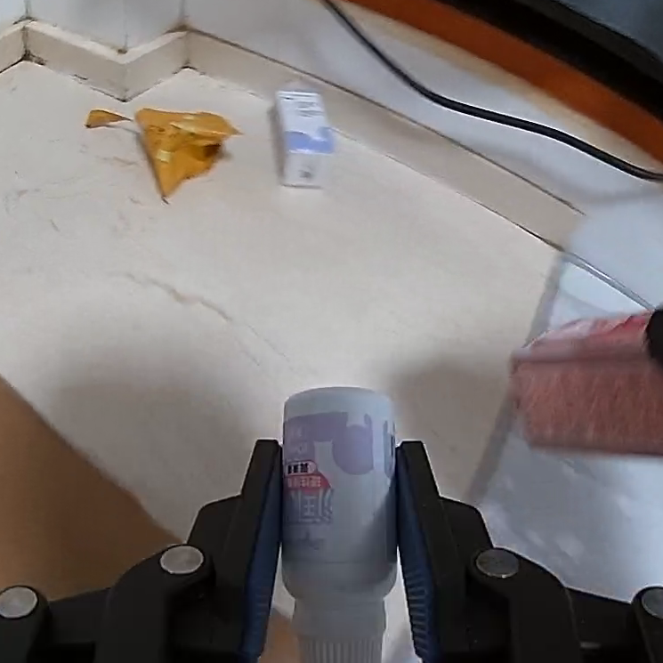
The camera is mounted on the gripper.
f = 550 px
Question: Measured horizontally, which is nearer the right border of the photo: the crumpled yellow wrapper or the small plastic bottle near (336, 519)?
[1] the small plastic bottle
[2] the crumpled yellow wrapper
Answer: [1]

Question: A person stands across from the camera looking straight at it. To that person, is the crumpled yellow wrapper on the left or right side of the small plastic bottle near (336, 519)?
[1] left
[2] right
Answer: [2]

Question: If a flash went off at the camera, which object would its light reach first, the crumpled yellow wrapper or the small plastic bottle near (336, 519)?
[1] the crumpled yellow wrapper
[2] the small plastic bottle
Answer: [2]

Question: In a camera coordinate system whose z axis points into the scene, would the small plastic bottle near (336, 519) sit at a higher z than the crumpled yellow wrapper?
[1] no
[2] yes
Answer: [1]

